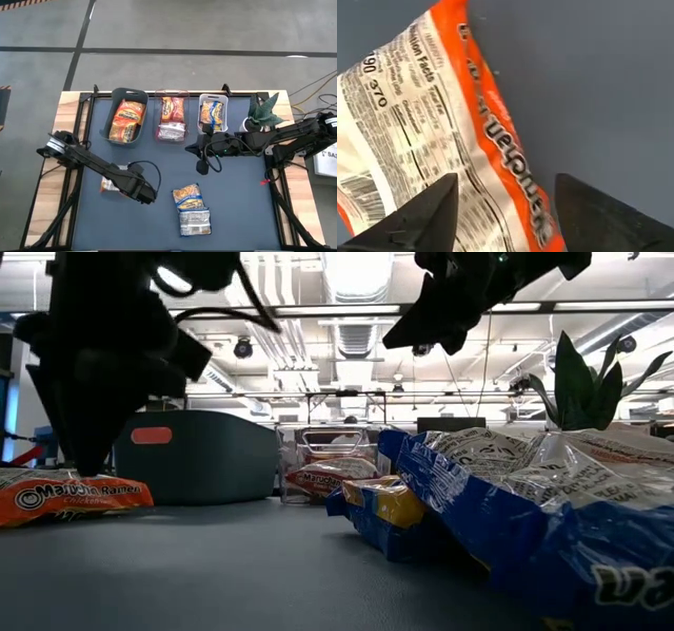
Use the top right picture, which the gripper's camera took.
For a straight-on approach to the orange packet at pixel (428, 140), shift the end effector 1.2 inches left and 0.4 inches up.
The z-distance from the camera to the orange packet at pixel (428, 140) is 4.8 inches.
